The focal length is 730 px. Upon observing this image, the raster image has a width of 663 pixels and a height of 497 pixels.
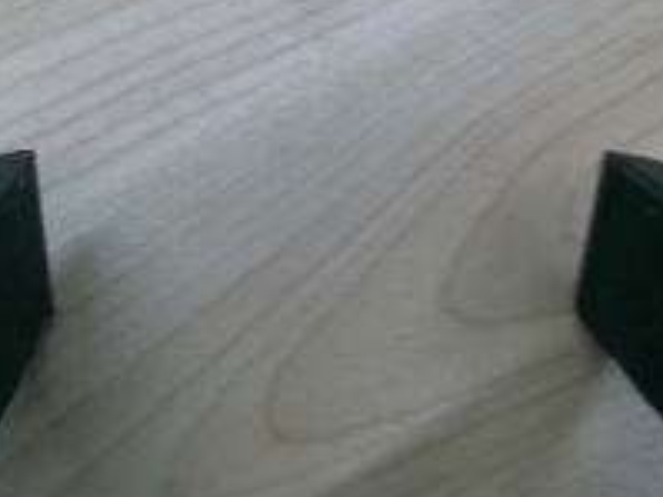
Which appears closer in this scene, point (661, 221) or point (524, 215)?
point (661, 221)

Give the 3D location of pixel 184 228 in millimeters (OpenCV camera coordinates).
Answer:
(-22, -3, 105)

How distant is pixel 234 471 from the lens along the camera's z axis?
97 mm

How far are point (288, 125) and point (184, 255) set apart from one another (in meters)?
0.03

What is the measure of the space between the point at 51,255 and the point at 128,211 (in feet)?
0.04

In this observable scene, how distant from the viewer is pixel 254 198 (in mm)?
107

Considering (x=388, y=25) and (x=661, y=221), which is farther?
(x=388, y=25)

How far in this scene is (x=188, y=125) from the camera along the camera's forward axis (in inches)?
4.32

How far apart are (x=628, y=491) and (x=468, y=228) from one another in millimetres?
41

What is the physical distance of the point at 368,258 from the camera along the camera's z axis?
10.7cm

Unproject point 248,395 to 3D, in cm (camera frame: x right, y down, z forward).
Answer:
(-1.2, 2.0, 10.0)

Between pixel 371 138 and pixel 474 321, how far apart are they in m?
0.03

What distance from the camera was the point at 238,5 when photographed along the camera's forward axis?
0.383 feet

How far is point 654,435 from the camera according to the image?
0.10 m

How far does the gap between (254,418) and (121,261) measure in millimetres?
29

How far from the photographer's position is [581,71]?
119 millimetres

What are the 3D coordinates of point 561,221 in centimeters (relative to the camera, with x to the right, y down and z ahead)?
(3.4, -0.4, 11.1)

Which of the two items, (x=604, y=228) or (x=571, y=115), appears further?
(x=571, y=115)

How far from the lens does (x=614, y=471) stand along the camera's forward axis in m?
0.10

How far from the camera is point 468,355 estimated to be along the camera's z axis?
104 millimetres
